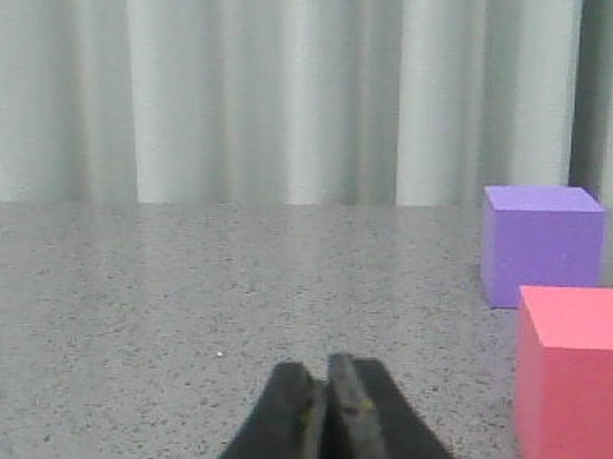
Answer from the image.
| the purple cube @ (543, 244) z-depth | 46.7 cm |
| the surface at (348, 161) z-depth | 74.1 cm |
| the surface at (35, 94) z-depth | 74.5 cm |
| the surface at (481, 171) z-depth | 73.7 cm |
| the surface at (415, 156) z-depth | 70.9 cm |
